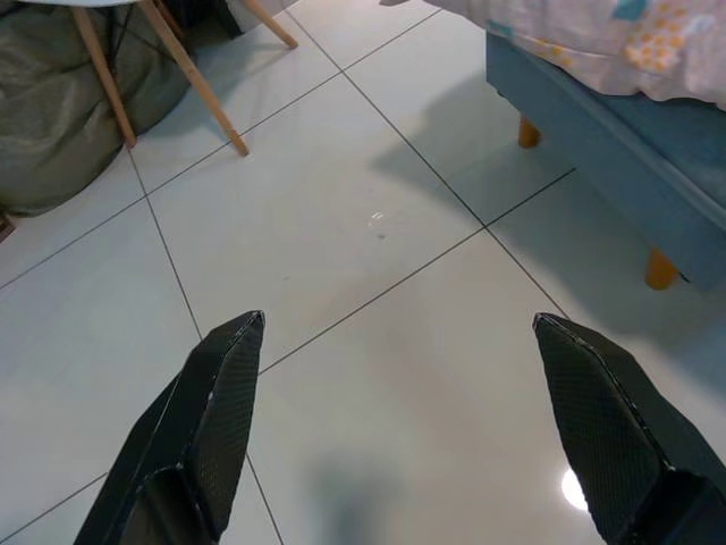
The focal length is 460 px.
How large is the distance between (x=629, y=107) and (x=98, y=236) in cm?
110.9

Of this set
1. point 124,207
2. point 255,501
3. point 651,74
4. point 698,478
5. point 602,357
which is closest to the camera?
point 698,478

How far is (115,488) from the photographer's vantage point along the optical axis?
0.222 feet

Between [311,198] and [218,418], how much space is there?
93.5 cm

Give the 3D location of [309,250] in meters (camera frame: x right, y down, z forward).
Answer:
(-0.109, -0.031, 0.930)

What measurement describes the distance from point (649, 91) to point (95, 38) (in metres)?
1.045

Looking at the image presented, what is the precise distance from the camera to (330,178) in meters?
1.003

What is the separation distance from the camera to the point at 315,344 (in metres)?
0.840

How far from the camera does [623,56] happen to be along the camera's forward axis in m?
0.406

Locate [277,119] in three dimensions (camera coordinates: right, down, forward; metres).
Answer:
(-0.212, -0.362, 1.134)

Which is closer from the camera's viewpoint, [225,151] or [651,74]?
[651,74]

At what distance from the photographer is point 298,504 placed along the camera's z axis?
73.0cm

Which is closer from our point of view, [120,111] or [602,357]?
[602,357]

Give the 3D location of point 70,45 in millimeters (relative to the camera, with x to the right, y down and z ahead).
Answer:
(-613, -461, 957)

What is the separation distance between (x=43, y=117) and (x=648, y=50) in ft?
3.654

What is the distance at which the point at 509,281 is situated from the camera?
81.1 cm

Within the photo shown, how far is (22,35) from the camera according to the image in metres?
0.902

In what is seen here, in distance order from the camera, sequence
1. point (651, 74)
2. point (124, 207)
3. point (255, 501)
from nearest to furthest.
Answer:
1. point (651, 74)
2. point (255, 501)
3. point (124, 207)

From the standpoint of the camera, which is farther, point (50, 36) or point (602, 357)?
point (50, 36)

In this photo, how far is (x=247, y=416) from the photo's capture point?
3.65 inches

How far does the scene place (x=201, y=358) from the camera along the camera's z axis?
8.5cm

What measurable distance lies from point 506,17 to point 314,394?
0.630 meters

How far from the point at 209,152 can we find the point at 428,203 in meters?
0.582
